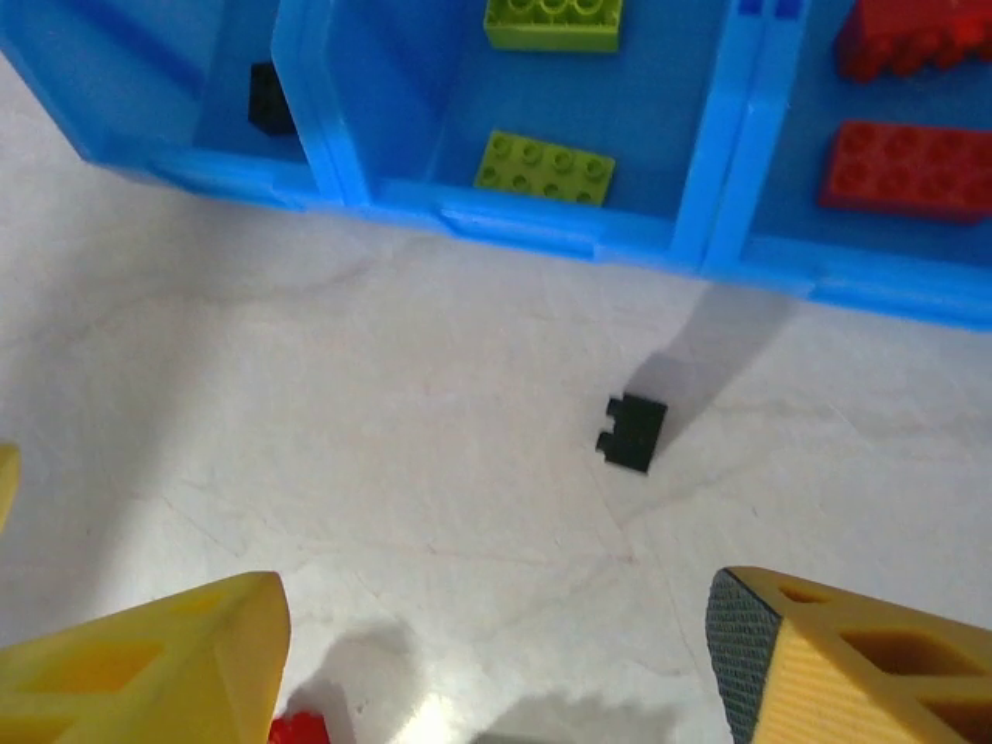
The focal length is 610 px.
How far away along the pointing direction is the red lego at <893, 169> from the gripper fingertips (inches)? about 7.6 in
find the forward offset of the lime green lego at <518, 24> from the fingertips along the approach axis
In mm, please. about 277 mm
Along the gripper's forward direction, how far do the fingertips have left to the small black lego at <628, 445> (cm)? about 15.1 cm
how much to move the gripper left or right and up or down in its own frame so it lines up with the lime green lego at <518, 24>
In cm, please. right by 1.2 cm, up by 9.6 cm
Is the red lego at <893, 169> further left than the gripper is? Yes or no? no
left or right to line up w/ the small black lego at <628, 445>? right
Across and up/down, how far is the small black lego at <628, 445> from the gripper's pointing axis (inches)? right by 2.2 in, down by 2.7 in
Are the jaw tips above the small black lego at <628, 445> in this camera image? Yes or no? no
